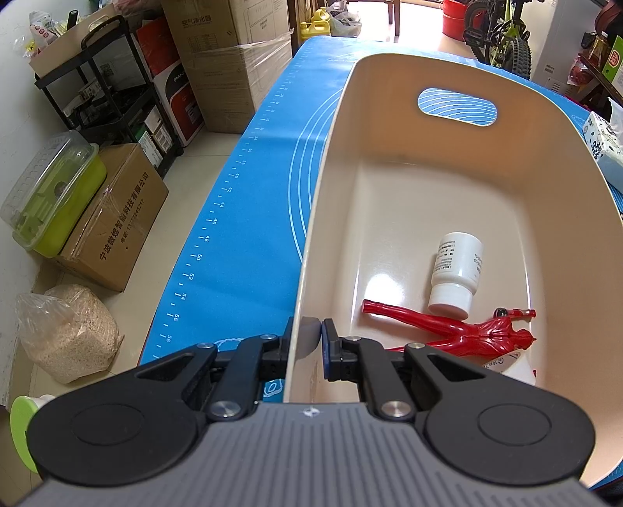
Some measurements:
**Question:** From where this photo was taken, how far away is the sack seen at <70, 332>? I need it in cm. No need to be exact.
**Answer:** 52cm

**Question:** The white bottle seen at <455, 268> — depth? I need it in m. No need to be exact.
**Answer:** 0.19m

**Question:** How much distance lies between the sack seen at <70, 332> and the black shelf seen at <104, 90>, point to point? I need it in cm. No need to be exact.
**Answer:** 64cm

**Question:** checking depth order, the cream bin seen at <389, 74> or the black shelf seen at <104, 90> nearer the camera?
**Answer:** the cream bin

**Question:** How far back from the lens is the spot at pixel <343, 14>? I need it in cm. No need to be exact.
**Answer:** 120cm

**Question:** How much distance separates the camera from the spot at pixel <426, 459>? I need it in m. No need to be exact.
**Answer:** 0.04m

